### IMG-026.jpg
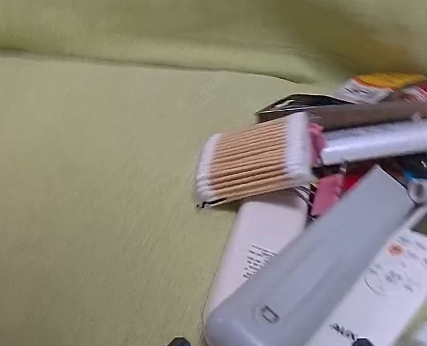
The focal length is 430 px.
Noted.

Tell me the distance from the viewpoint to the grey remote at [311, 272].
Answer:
around 22.1 centimeters
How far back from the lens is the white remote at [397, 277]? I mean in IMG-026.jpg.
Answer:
around 23.6 centimeters
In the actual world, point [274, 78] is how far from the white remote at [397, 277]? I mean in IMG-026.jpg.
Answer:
around 34.9 centimeters
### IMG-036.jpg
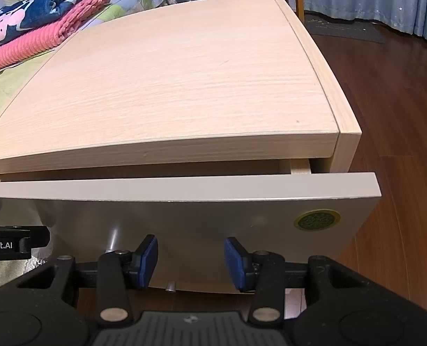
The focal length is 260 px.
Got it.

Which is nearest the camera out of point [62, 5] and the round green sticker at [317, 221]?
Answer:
the round green sticker at [317, 221]
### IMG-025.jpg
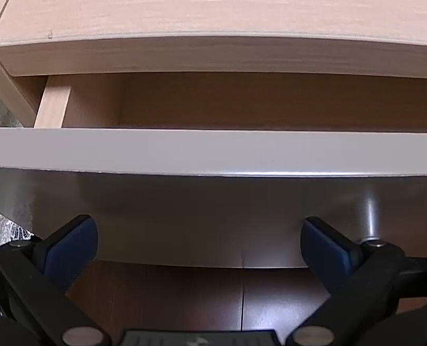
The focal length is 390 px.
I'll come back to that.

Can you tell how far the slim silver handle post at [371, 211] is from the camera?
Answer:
around 13.6 centimeters
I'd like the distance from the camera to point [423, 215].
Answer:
around 14.1 centimeters
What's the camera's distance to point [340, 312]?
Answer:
around 7.5 centimeters
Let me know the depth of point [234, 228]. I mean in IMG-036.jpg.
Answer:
around 13.0 centimeters
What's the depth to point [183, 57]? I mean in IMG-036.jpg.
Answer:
around 21.9 centimeters
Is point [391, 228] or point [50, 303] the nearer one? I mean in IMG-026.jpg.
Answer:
point [50, 303]
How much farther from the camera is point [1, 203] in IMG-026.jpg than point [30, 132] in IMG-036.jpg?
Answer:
10.1 centimeters
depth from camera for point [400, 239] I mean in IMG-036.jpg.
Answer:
around 58.0 centimeters
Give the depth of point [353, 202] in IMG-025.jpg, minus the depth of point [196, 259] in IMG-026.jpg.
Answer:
-12.8 centimeters
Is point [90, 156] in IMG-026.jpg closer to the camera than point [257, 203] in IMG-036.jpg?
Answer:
no
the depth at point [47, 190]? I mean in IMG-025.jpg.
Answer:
around 13.2 centimeters
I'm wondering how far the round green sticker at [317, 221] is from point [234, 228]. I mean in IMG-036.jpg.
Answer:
around 4.2 centimeters
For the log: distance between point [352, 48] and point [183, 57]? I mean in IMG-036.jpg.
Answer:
around 141.3 centimeters
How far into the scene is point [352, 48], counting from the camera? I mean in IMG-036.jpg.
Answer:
around 121.0 centimeters
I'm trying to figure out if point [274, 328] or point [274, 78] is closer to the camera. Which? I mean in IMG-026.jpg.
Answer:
point [274, 328]
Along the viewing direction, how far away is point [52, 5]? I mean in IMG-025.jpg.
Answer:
around 16.8 centimeters
